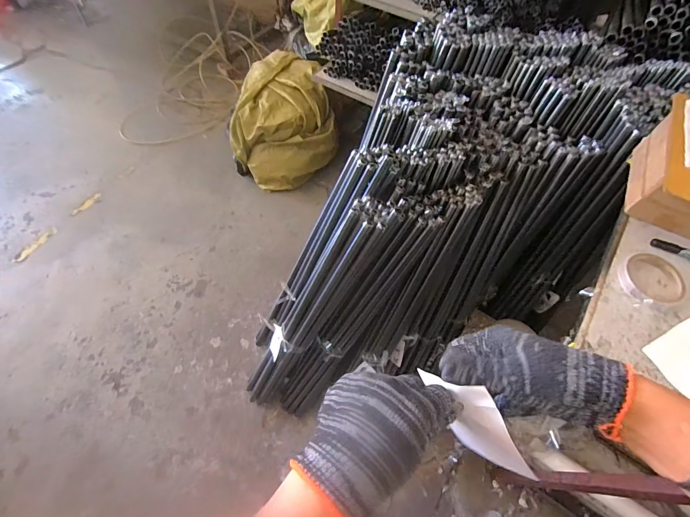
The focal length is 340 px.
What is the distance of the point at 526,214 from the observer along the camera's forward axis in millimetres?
908

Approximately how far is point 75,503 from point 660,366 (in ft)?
4.93

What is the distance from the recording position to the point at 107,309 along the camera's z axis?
135.6 cm

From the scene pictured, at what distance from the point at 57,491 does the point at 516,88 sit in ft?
5.76

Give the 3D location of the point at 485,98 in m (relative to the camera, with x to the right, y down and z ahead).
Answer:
(0.360, -0.412, 0.885)

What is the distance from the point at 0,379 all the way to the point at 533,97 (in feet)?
6.31

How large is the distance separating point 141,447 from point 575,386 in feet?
4.37

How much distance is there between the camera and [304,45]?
1738 mm

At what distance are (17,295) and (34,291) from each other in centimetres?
5.9

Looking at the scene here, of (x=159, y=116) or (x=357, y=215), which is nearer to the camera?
(x=357, y=215)

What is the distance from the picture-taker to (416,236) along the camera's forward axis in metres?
0.73

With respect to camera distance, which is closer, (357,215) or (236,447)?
(357,215)

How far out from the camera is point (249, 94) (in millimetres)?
1585

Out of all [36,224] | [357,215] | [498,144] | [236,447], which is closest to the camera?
[357,215]

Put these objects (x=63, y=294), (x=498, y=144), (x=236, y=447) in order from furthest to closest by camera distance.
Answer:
(x=63, y=294) → (x=236, y=447) → (x=498, y=144)

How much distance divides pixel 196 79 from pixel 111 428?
5.813 ft

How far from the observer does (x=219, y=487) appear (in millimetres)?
1120

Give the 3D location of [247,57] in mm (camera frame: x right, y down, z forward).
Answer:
(-575, -1185, 2034)

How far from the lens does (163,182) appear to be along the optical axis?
169.4cm

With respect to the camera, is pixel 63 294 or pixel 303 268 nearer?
pixel 303 268

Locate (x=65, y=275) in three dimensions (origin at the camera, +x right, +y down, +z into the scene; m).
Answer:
(-1.169, 0.070, 1.441)

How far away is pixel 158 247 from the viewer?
1520 millimetres

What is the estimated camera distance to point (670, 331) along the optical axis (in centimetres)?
52.7
